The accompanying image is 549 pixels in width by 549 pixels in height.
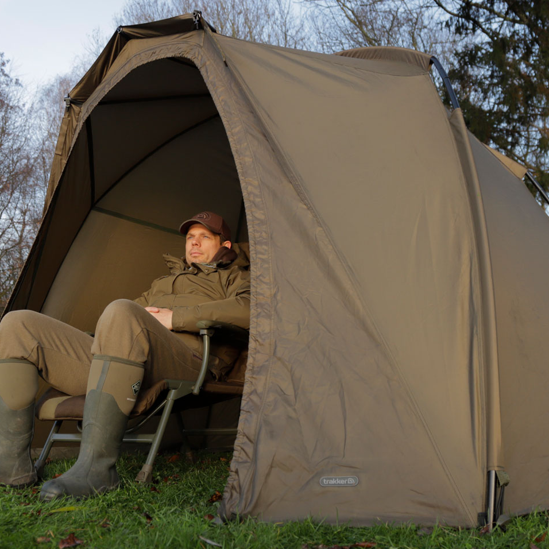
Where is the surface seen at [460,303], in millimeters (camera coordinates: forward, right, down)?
(2296, 677, 105)

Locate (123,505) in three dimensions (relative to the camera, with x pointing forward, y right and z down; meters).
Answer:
(2.20, -0.53, 0.81)

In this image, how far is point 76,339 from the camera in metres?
2.74

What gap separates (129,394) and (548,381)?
1654mm

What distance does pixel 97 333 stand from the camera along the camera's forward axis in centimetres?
243

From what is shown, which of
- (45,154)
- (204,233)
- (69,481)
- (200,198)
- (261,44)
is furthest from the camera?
(45,154)

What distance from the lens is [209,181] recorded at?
4.37m

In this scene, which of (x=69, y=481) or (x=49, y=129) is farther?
(x=49, y=129)

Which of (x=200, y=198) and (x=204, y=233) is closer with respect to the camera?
(x=204, y=233)

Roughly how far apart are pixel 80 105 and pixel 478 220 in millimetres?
2129

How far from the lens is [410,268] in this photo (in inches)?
90.6

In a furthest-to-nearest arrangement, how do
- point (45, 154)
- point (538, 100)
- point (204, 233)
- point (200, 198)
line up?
point (45, 154), point (538, 100), point (200, 198), point (204, 233)

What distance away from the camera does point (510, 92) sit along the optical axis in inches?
296

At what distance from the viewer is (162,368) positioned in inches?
104

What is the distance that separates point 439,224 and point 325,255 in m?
0.49

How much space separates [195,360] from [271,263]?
0.83 metres

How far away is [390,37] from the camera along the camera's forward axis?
9.26 meters

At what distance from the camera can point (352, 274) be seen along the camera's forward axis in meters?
2.24

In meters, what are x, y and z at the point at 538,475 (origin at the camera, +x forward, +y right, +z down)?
(2.33, 0.97, 0.74)

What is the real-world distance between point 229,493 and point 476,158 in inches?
74.7

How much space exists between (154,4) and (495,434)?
38.7 feet

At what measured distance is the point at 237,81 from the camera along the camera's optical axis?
97.0 inches

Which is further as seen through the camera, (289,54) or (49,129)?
(49,129)
